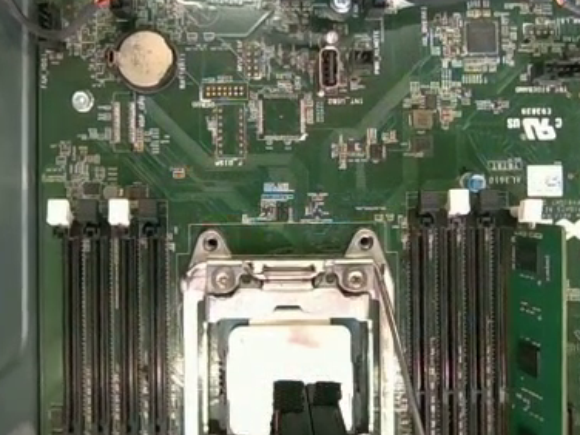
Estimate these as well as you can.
Give the depth of the cpu cover at pixel [279, 278] relative to the camera. A rough figure will do.
22 centimeters
Length of the straight line joining the thin metal locking lever at pixel [403, 374] and the cpu cover at pixel [279, 278]? A rough figure will do.
6 centimeters
Camera distance of the thin metal locking lever at pixel [403, 374]? A rough figure will do.
22 centimeters
Depth reading at point [256, 372]? A rough figure will do.
22 centimeters
the depth at point [165, 71]? A rough figure will do.
21 centimeters
